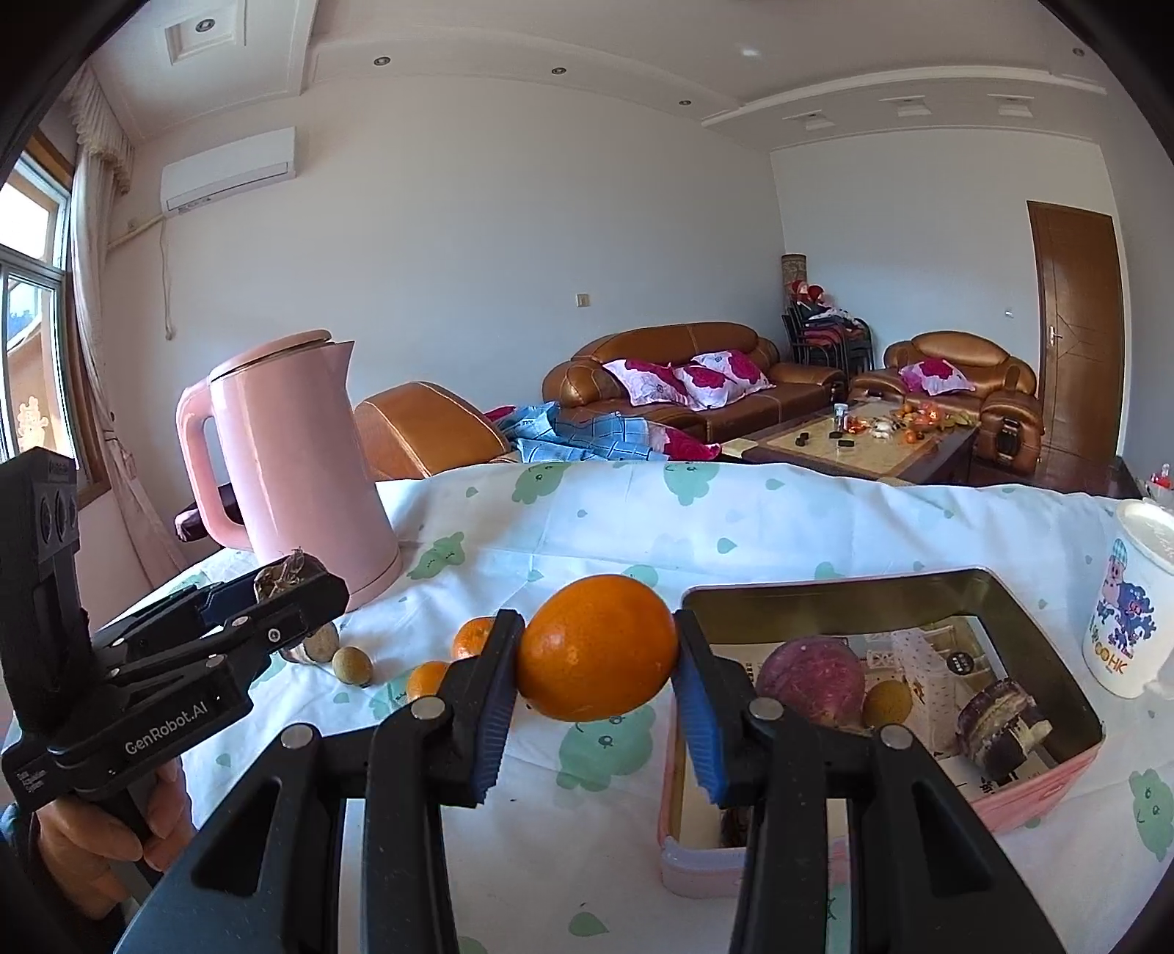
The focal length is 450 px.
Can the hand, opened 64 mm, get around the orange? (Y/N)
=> Y
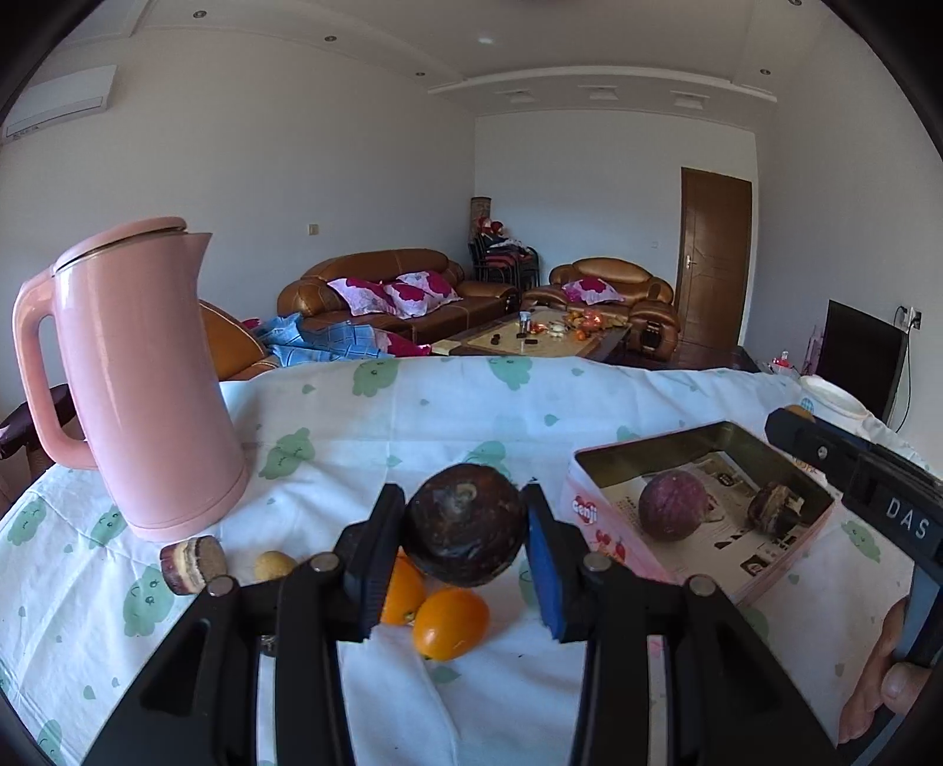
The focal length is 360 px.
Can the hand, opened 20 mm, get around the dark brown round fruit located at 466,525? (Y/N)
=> N
